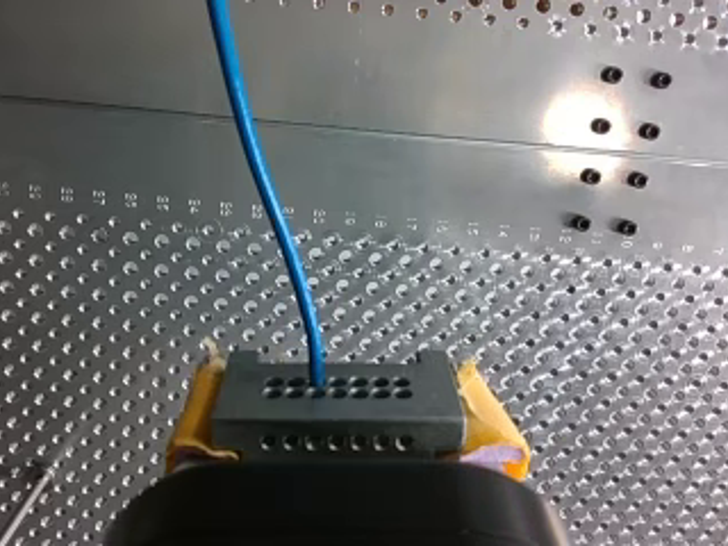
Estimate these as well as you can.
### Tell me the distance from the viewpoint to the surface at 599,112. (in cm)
Maybe 43.1 cm.

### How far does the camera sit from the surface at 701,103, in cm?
43.3 cm, roughly.

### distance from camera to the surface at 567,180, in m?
Somewhere near 0.441 m.

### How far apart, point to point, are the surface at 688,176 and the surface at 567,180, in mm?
That's roughly 75 mm.

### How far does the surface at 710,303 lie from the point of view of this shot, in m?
0.471 m or so.

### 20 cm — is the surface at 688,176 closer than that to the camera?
No.

